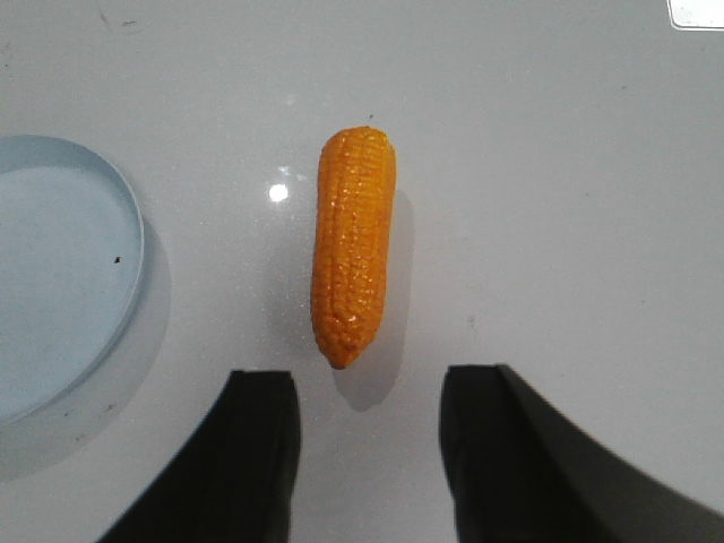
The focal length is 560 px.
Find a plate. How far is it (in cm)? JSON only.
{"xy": [71, 223], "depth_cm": 34.7}
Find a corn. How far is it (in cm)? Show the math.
Location: (358, 172)
Opposite edges: (345, 366), (360, 127)
Size in pixels = √((360 − 345)² + (366 − 127)²) = 239 px
True size ≈ 13.2 cm
Depth = focal length × true size ÷ size in pixels = 560 × 13.2 ÷ 239 = 30.9 cm
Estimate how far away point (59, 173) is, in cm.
36.3
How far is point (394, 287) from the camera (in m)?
0.320
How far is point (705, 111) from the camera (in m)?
0.353
